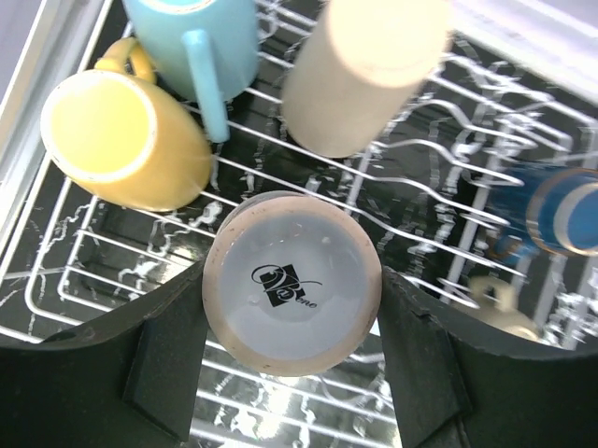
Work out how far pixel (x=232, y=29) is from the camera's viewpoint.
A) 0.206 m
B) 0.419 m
A
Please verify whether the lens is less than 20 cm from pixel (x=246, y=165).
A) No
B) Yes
A
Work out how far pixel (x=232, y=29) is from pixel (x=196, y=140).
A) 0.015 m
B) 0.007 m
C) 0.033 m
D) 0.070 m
D
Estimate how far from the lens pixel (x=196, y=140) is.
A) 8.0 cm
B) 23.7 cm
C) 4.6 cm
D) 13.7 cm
B
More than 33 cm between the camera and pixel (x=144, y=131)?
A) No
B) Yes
A
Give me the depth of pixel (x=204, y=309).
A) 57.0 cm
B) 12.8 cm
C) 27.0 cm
B
